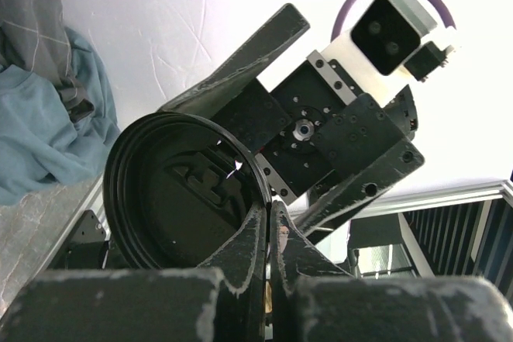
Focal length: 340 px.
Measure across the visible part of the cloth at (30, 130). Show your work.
Actual span: about 17.2 cm
Opposite edges: (0, 65), (55, 183)
Span in pixels = sqrt((55 - 0)^2 + (183 - 65)^2) = 130 px
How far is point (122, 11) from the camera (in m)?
0.610
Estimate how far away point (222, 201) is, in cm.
16.0
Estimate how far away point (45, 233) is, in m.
0.493
